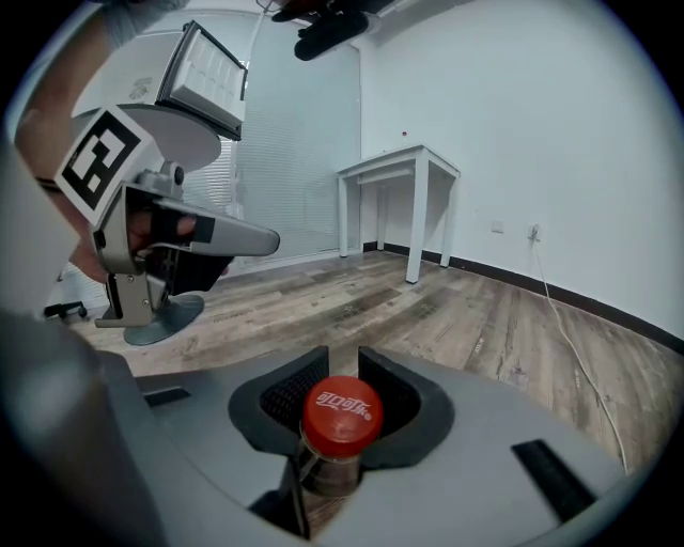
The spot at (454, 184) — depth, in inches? approx. 38.3 in
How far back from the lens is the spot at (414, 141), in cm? approx. 114.3 cm
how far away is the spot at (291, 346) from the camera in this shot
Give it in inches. approx. 17.5 in
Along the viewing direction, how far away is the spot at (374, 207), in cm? approx. 161.4 cm
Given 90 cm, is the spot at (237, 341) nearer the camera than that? yes
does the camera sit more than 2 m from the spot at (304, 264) no
